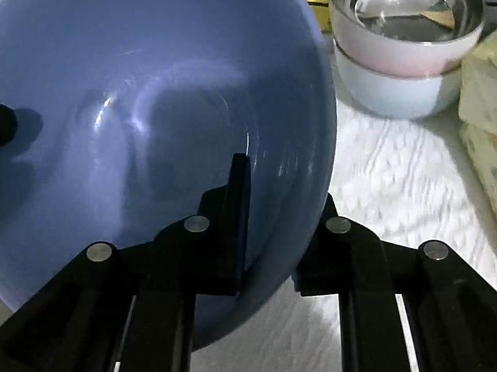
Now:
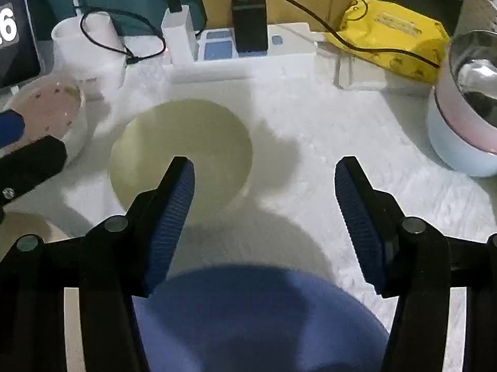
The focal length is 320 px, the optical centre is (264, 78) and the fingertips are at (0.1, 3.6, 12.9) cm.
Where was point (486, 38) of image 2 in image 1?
out of view
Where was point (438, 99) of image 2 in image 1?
[336, 37]
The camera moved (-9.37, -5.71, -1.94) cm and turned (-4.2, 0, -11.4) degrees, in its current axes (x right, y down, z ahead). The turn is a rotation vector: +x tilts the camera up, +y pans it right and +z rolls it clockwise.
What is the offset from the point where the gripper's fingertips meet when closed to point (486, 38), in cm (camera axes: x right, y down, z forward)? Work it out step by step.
Same point in image 1: out of view, so can't triangulate
Depth by eye ≈ 25.0 cm
Right of the camera ≈ 21.2 cm
Down from the camera ≈ -3.9 cm
Offset = (right, down, depth) - fingertips = (21.2, -3.9, 25.0) - (0.1, 3.6, 12.9) = (21.1, -7.5, 12.1) cm
If I closed now, would that point be between the fingertips? no
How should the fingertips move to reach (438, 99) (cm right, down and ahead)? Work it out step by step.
Same point in image 1: (336, 37)
Lens distortion: too large to triangulate
Depth by eye ≈ 25.4 cm
Right of the camera ≈ 15.4 cm
Down from the camera ≈ 1.9 cm
Offset = (right, down, depth) - fingertips = (15.4, 1.9, 25.4) - (0.1, 3.6, 12.9) = (15.3, -1.7, 12.5) cm
If I closed now, would that point be between the fingertips? no
